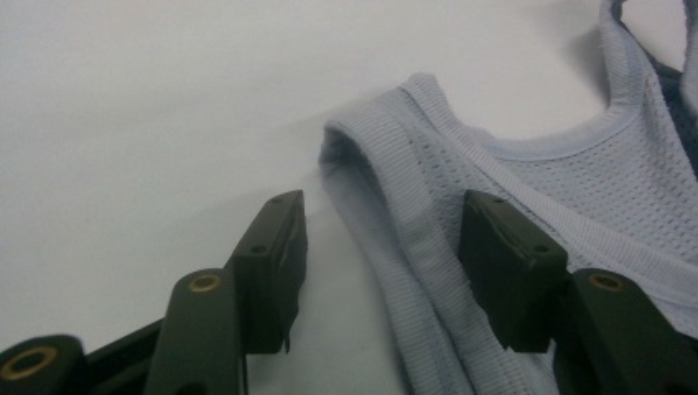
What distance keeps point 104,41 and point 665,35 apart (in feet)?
1.01

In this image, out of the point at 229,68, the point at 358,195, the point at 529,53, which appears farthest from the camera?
the point at 529,53

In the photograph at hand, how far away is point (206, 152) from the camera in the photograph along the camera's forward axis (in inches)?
4.83

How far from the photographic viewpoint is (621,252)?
0.431 feet

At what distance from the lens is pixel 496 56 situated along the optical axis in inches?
7.07

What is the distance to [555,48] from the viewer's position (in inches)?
7.64

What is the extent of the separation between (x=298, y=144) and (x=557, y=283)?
93mm

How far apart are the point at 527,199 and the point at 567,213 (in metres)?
0.02

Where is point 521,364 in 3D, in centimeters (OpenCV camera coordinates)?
(4.3, 4.2, 9.0)

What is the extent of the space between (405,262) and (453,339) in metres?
0.02

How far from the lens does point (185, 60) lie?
0.458 ft

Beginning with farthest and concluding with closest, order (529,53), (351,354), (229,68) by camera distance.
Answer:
(529,53) > (229,68) > (351,354)

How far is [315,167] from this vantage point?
0.12 m

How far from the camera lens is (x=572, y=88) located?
0.18 meters

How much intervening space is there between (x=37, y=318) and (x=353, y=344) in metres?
0.08

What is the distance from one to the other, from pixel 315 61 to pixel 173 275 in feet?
0.33

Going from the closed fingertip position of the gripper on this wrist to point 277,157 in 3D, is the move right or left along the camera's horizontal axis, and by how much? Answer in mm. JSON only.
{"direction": "left", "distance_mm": 35}

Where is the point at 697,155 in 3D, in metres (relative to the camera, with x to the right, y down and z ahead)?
(0.170, -0.021, 0.173)

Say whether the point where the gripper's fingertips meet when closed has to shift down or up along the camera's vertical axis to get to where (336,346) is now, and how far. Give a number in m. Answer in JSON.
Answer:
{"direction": "down", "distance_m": 0.030}

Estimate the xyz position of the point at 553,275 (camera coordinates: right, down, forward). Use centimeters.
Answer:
(4.0, 1.5, 6.9)

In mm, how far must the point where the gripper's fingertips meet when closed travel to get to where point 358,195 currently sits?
11

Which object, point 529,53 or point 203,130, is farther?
point 529,53

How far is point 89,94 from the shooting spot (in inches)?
4.91

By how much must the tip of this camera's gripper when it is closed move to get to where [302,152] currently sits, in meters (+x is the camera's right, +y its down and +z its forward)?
(-0.027, -0.024, 0.015)

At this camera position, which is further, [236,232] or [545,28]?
[545,28]

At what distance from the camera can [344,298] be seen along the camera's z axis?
3.69 inches
